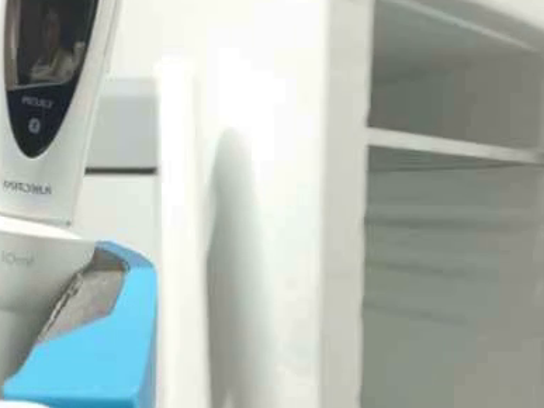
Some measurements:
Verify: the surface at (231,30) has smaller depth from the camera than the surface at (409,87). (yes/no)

Yes.

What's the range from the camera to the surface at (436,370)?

0.591 meters.

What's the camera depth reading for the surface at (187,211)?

0.297 meters.

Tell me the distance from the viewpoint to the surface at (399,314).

0.619 meters.

